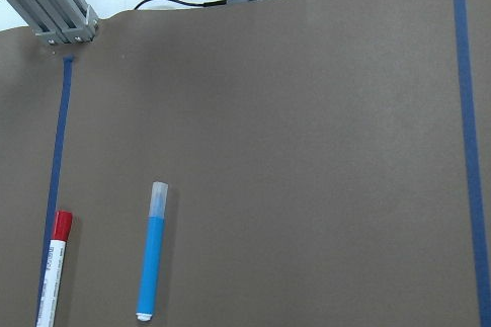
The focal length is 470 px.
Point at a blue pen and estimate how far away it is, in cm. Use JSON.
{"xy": [158, 196], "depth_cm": 45.6}
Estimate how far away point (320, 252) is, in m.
0.41
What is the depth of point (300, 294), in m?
0.41
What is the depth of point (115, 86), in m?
0.51
